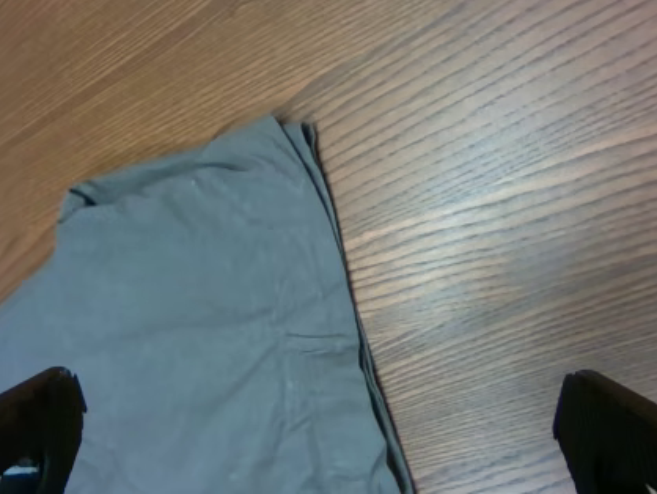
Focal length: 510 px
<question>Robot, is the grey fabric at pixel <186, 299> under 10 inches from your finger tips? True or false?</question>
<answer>False.</answer>
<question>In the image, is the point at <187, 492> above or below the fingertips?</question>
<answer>Below.</answer>
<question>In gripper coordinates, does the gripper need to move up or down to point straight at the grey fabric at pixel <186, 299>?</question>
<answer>Down.</answer>
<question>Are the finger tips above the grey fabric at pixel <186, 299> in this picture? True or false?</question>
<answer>False.</answer>
